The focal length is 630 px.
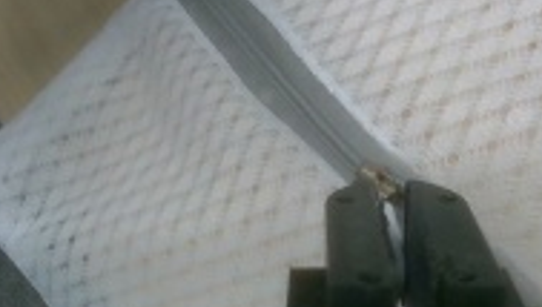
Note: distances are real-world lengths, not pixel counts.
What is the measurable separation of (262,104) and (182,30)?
35 mm

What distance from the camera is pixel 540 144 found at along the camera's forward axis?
0.14 meters

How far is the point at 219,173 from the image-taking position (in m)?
0.17

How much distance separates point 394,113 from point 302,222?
3.6cm

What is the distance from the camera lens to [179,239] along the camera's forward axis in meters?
0.17

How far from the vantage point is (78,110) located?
18.5cm

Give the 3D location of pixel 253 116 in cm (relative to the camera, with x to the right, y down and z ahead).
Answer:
(-0.4, -1.0, 16.8)

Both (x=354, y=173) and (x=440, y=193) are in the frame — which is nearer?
(x=440, y=193)

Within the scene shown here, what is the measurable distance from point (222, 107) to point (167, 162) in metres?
0.02

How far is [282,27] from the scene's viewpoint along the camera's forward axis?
0.17m

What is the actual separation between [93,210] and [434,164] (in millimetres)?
95

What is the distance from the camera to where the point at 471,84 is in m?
0.15

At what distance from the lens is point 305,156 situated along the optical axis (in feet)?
0.53

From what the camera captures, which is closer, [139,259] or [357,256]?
[357,256]

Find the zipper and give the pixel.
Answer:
(253, 47)

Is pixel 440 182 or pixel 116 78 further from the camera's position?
pixel 116 78

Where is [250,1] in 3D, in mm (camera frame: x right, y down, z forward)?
(-5, -42, 177)

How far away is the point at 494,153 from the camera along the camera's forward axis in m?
0.14
